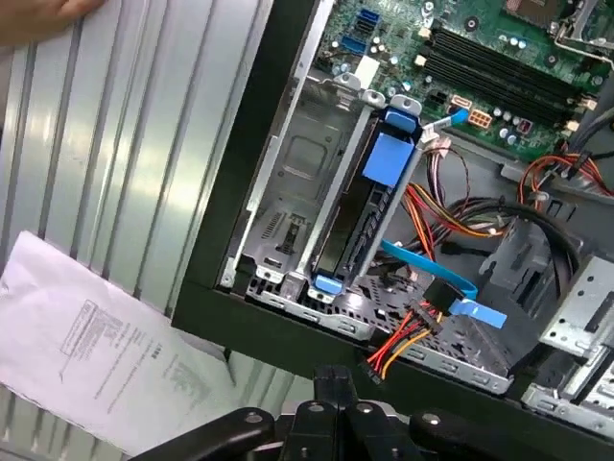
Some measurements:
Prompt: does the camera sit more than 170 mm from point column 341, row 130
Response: yes

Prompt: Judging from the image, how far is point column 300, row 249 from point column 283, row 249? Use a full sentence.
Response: The Euclidean distance from point column 300, row 249 to point column 283, row 249 measures 14 mm.

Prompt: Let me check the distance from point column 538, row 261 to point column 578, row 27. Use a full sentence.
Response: Point column 578, row 27 lies at a distance from point column 538, row 261 of about 206 mm.

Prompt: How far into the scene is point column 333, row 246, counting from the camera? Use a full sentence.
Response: In camera coordinates, point column 333, row 246 has a depth of 235 mm.

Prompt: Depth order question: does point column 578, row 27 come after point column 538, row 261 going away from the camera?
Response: no

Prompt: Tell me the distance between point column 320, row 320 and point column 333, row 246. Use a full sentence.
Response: Point column 333, row 246 lies at a distance from point column 320, row 320 of about 46 mm.

